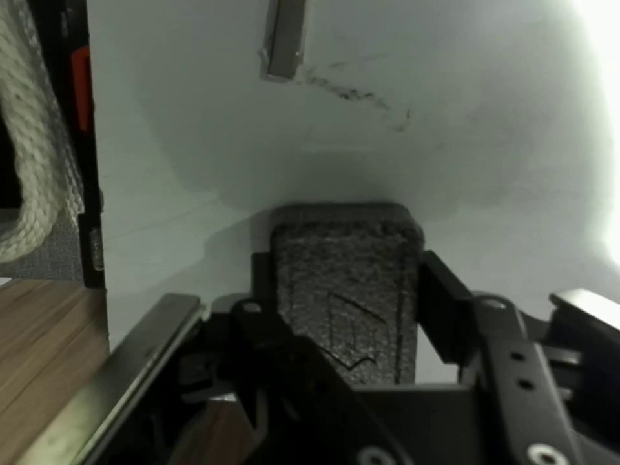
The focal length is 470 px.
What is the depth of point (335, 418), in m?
0.08
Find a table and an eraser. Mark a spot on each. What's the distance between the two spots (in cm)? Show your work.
Table: at (174, 116), depth: about 17.7 cm
Eraser: at (348, 307), depth: about 16.1 cm
Offset across the image: about 9.3 cm
Depth offset = 17.7 - 16.1 = 1.6 cm
Total distance = sqrt(offset across the image^2 + depth offset^2) = sqrt(9.3^2 + 1.6^2) = 9.4 cm
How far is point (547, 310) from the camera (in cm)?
18.1
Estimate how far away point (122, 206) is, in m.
0.19
